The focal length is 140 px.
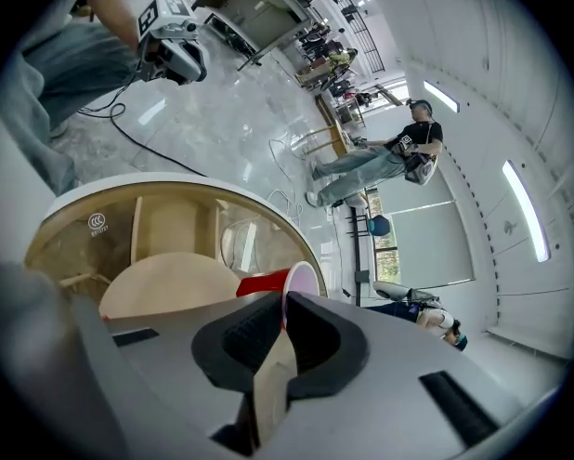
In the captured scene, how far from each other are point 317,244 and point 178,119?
4.693ft

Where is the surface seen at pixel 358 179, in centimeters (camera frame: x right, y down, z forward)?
(67.1, -46.1, 118.8)

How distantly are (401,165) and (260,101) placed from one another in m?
1.383

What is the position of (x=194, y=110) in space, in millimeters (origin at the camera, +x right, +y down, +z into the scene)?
(-477, -614, 506)

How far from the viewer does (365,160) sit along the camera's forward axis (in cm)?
121.9

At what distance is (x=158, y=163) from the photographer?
0.392 m

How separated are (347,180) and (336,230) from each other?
3.137ft

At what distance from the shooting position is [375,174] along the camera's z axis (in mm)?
1107

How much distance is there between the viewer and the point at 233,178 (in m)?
0.693

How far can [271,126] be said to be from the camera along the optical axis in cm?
106.0

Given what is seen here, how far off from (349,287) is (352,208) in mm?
2015

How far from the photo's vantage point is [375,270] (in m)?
2.822

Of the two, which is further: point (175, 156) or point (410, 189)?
point (410, 189)

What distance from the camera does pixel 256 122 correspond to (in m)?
0.903

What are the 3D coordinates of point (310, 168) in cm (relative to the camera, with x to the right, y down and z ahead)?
(28.8, -73.9, 160.5)

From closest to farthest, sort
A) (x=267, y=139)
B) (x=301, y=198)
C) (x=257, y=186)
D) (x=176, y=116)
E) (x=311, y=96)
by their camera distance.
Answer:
(x=176, y=116) < (x=257, y=186) < (x=267, y=139) < (x=301, y=198) < (x=311, y=96)

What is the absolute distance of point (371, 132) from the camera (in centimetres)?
373.8

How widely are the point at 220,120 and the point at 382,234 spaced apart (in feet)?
9.873

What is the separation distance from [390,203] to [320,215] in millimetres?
2662

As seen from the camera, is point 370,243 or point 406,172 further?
point 370,243

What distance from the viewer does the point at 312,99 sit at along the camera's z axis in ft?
8.843

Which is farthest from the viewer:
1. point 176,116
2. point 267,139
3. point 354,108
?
point 354,108

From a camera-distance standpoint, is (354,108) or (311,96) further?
(354,108)
